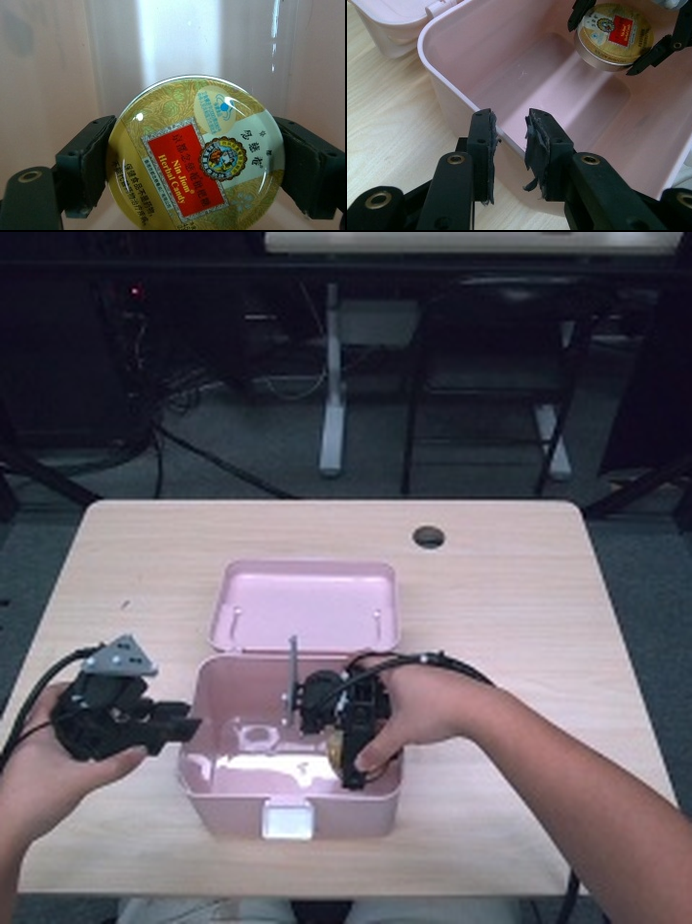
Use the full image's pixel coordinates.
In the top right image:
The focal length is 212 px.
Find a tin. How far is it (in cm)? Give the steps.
Pixel: (615, 32)
Edges: (584, 60), (638, 13)
Size in the image = √((638 − 584)² + (60 − 13)²) = 72 px
True size ≈ 7.4 cm
Distance from the camera = focal length × true size ÷ size in the image = 212 × 7.4 ÷ 72 = 21.8 cm
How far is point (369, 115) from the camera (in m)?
0.235
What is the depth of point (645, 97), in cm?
25.9
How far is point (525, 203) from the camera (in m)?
0.207
